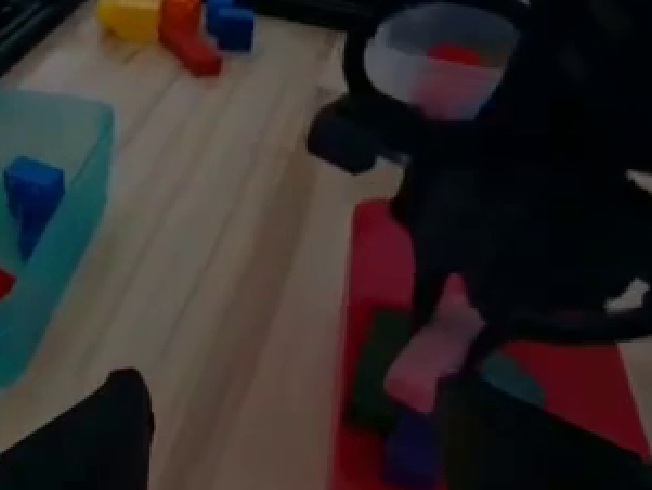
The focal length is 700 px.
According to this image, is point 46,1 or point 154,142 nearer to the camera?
point 154,142

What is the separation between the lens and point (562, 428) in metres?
0.088

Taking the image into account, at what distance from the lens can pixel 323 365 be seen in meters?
0.383

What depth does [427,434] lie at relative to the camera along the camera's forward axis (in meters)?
0.337

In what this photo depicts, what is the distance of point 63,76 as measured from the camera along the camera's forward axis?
56.7cm

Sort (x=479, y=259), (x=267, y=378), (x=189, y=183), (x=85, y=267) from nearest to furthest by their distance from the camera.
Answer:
(x=479, y=259) → (x=267, y=378) → (x=85, y=267) → (x=189, y=183)

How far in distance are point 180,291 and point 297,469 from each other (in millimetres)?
131

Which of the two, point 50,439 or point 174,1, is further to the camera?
point 174,1

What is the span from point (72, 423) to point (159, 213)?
0.386 meters

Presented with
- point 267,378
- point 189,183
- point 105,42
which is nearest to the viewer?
point 267,378

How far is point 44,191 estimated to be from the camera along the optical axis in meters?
0.405

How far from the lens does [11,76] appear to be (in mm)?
555

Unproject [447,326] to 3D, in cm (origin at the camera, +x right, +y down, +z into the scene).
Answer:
(5.5, 3.8, 33.5)

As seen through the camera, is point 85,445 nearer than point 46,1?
Yes

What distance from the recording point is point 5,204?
0.432 meters

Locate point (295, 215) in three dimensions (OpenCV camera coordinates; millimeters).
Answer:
(-22, -19, 476)

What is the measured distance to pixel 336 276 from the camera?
437mm

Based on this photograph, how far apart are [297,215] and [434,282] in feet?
0.559

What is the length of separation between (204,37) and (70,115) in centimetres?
25.1

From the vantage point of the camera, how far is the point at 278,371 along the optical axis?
1.225ft

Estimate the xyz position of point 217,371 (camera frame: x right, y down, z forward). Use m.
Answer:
(-0.058, 0.067, 0.366)

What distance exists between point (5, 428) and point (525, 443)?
30.2cm

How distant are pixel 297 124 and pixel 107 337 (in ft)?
0.845
